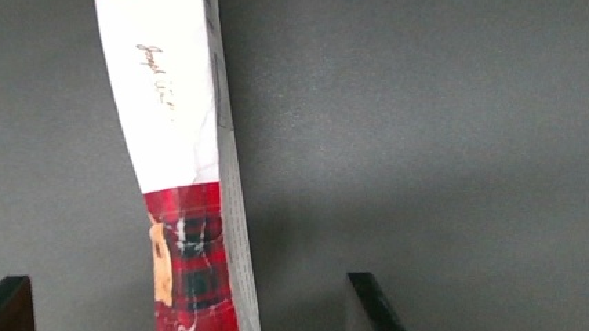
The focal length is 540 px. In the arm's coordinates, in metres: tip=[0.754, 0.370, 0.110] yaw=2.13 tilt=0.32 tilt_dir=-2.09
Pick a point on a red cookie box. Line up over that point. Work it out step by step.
Red cookie box: pixel (180, 224)
Spot straight below the gripper: (196, 266)
Error right in the picture: about -0.006 m
Error up in the picture: about 0.015 m
Picture right, in the arm's axes = (cos(yaw), sin(yaw)) = (cos(2.13), sin(2.13)) = (-0.531, 0.848)
Picture up, in the arm's axes = (-sin(yaw), cos(yaw)) = (-0.848, -0.531)
Move = error right * picture right + error up * picture up = -0.006 * (-0.531, 0.848) + 0.015 * (-0.848, -0.531) = (-0.010, -0.013) m
New position = tip + move = (0.754, 0.370) + (-0.010, -0.013) = (0.744, 0.357) m
Length of the move = sqrt((-0.010)^2 + (-0.013)^2) = 0.016 m
Lined up before moving (within 0.02 m)? 0.016 < 0.02, so yes
